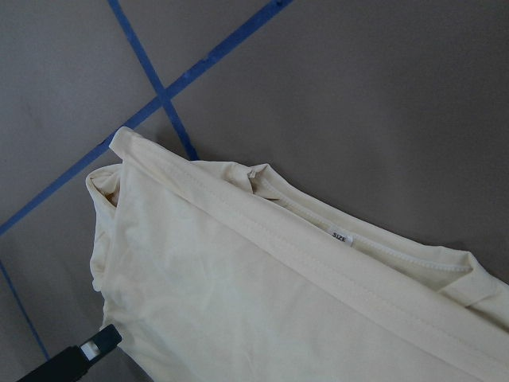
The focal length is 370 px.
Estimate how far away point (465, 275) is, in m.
0.24
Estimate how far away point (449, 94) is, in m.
0.22
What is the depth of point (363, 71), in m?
0.24
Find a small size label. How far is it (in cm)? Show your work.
Pixel: (332, 231)
Edge pixels: (328, 229), (352, 242)
Span in pixels = √((352 - 328)² + (242 - 229)²) = 27 px
Physical span ≈ 1.9 cm
Depth = focal length × physical span / span in pixels = 370 × 1.9 / 27 = 26.0 cm
